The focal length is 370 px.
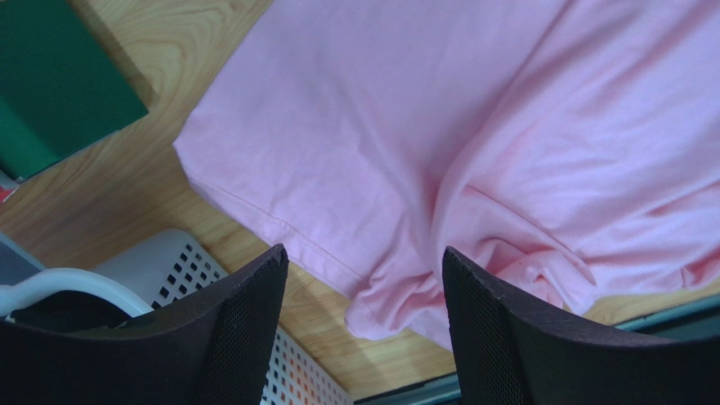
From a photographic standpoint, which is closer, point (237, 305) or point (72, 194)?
point (237, 305)

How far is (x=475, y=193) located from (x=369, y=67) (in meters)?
0.115

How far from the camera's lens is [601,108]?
23.3cm

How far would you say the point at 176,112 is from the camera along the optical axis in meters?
0.248

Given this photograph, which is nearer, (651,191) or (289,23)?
(289,23)

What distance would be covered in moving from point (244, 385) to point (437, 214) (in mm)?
176

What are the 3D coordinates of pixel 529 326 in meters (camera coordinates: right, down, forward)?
(0.032, 0.023, 0.070)

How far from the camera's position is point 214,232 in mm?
301

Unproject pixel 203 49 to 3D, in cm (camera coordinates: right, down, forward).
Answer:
(-10.0, -9.8, 22.6)

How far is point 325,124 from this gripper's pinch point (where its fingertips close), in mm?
126

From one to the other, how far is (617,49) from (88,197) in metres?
0.387

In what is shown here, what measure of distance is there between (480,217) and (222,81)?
0.675ft

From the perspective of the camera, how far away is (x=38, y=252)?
1.051 feet

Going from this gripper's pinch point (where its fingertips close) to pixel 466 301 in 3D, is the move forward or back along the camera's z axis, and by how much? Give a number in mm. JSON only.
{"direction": "back", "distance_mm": 39}

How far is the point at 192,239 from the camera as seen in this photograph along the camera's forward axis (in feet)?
0.960

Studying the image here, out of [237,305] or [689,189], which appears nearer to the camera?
[237,305]

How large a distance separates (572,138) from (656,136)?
0.055 m

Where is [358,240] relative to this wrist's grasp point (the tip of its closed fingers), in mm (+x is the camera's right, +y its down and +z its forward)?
(-5, 9, 148)

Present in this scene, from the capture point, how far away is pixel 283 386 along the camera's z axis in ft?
0.960

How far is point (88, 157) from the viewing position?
269 millimetres

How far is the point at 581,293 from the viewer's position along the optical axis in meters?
0.278

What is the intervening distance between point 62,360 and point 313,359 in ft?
1.157

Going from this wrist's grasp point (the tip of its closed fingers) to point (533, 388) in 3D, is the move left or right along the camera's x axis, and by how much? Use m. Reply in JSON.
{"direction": "right", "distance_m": 0.032}

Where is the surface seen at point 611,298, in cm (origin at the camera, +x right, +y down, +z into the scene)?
(21.8, 8.2, 32.0)

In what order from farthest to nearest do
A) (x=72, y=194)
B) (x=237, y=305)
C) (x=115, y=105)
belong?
(x=72, y=194)
(x=115, y=105)
(x=237, y=305)

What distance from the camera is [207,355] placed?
74 millimetres

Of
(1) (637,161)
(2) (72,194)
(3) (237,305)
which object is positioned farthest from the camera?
(2) (72,194)
